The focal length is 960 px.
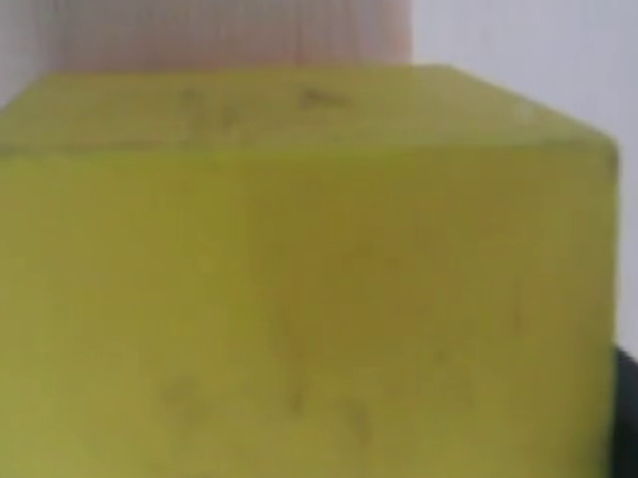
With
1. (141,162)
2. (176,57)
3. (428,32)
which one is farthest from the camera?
(428,32)

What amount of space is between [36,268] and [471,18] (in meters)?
0.19

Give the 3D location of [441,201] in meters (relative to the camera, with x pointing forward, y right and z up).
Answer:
(0.080, 0.010, 0.003)

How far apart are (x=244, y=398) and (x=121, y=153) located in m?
0.02

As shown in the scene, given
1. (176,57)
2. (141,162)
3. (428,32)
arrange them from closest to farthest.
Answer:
1. (141,162)
2. (176,57)
3. (428,32)

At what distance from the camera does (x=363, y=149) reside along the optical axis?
7.8cm

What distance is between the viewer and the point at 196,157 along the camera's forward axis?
2.99 inches

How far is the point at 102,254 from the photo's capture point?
3.03 inches

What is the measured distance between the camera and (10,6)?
0.457 feet

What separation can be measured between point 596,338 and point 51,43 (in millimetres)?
93

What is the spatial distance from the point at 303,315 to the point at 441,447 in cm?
1.6

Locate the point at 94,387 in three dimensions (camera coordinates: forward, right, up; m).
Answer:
(0.079, -0.018, -0.012)

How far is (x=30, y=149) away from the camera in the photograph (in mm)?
75

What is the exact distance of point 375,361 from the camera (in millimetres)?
82

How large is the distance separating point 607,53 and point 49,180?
208 mm

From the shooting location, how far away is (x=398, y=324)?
8.2 cm

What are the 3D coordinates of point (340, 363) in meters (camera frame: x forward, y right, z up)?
(0.081, 0.002, -0.010)

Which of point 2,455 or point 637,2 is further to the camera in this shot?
point 637,2

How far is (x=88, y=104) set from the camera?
104 mm

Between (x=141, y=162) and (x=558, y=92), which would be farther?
(x=558, y=92)

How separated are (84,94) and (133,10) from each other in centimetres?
3.4

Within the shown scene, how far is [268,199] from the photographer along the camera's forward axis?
0.08 metres
